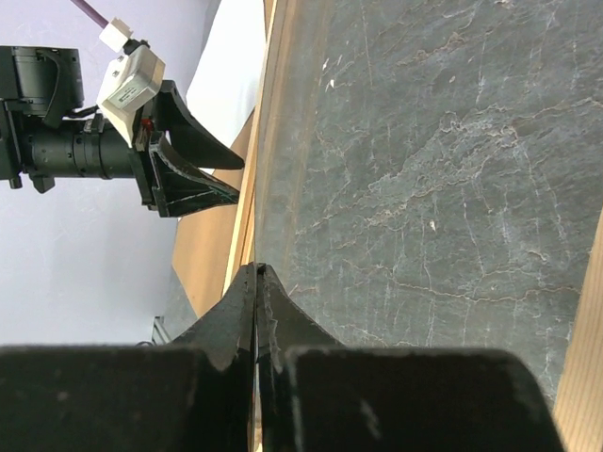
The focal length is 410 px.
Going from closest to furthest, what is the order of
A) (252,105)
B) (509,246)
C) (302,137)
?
1. (509,246)
2. (302,137)
3. (252,105)

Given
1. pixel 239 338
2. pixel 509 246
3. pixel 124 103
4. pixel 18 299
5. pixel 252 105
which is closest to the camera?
pixel 239 338

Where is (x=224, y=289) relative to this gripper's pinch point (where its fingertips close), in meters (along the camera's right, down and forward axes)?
(-0.071, 0.055, 0.309)

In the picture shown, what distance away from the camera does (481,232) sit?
0.19m

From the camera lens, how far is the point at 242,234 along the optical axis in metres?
0.40

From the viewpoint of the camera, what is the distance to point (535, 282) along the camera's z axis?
0.17 m

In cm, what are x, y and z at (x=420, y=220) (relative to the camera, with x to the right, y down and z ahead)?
(6.2, -0.3, 22.1)

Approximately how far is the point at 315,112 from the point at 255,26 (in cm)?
23.3

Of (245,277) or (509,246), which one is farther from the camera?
(509,246)

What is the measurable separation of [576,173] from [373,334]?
0.427 feet

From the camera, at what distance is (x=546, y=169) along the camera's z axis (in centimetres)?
16.8

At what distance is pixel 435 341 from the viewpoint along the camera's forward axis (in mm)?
203

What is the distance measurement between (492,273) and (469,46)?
111mm

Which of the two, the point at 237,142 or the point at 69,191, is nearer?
the point at 237,142

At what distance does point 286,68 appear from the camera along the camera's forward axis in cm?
39.8

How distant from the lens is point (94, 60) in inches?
29.79

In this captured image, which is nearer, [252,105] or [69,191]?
[252,105]

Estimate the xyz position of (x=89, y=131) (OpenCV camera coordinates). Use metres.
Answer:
(-0.195, -0.087, 0.357)

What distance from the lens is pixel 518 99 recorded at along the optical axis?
0.18m

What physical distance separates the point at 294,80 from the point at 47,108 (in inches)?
8.91

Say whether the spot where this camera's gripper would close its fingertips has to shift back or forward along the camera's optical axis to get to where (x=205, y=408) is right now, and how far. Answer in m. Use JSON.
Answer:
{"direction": "back", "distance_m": 0.109}

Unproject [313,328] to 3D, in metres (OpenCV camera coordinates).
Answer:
(0.002, 0.022, 0.089)

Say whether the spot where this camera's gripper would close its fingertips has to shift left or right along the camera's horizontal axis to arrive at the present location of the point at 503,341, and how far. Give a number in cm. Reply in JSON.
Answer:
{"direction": "right", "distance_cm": 9.8}

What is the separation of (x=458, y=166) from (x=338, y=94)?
0.13 metres

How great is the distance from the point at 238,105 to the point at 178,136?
0.413 feet

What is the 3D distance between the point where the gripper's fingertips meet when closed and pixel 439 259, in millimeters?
102

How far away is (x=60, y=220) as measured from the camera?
0.74 m
